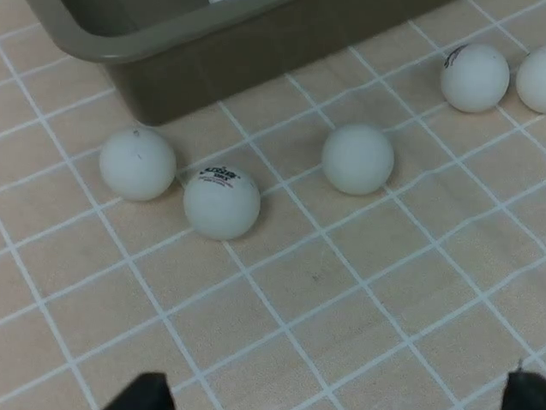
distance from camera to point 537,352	376 mm
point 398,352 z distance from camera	379 mm
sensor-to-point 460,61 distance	454 mm
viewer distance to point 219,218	400 mm
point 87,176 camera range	452 mm
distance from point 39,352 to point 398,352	177 mm
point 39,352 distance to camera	387 mm
